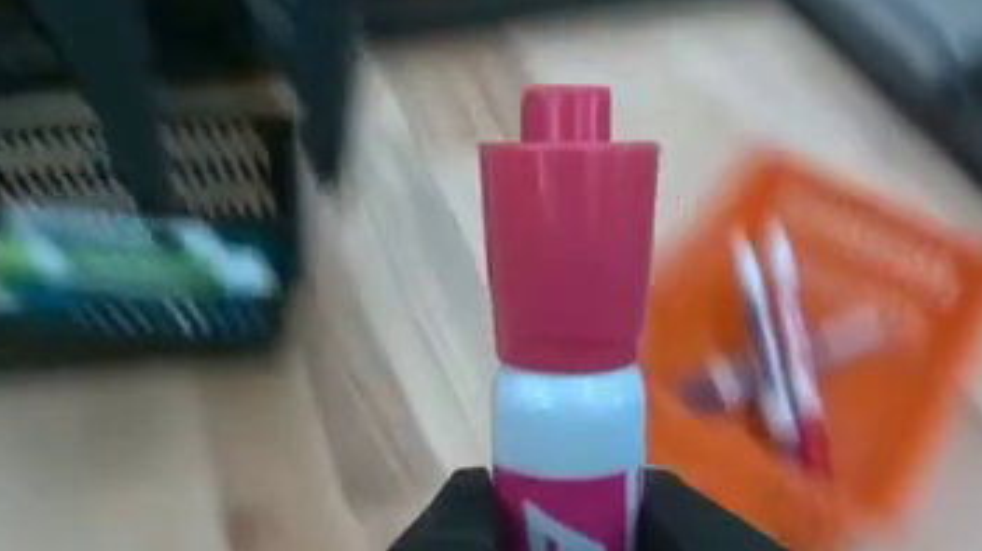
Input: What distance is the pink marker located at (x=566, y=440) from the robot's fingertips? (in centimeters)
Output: 1.9 cm.
